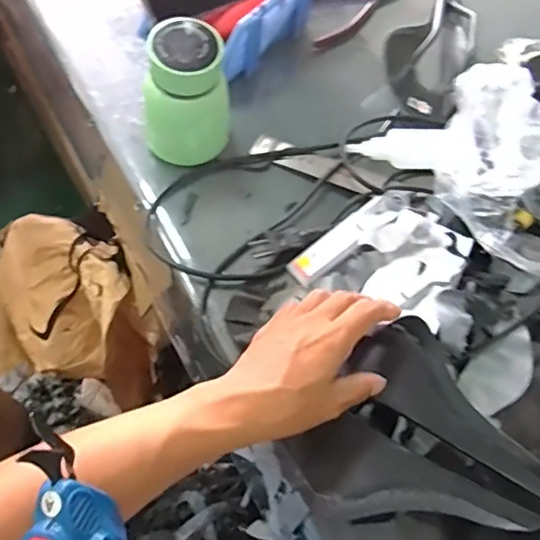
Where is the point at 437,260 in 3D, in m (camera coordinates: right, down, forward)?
(0.141, -0.008, 0.486)

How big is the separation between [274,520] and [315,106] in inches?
18.01

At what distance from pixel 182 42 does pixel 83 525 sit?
0.37 meters

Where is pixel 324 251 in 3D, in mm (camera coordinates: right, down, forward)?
(47, -17, 497)

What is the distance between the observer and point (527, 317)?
0.49 metres

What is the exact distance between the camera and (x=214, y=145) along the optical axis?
21.41 inches

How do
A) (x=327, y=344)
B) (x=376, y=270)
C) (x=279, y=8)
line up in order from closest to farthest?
1. (x=327, y=344)
2. (x=376, y=270)
3. (x=279, y=8)

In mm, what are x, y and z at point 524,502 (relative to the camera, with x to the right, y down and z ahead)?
(178, 163, 416)

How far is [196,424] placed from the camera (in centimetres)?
32.8

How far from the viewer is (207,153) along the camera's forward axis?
0.55 m

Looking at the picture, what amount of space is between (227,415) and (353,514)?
12.5cm

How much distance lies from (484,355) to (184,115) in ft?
1.12

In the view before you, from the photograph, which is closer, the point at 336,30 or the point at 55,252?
the point at 336,30

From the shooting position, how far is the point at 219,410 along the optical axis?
0.33m

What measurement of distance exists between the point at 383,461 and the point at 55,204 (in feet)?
4.01

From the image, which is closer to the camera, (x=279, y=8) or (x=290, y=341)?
(x=290, y=341)

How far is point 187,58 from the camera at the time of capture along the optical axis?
1.466 ft

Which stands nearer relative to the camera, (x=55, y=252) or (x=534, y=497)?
(x=534, y=497)

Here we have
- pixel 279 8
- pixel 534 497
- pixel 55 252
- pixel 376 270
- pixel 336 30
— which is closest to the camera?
pixel 534 497

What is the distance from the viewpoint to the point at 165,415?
0.34 meters

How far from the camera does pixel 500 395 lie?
46.3cm

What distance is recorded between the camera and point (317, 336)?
1.189ft

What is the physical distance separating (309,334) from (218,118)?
0.26 metres
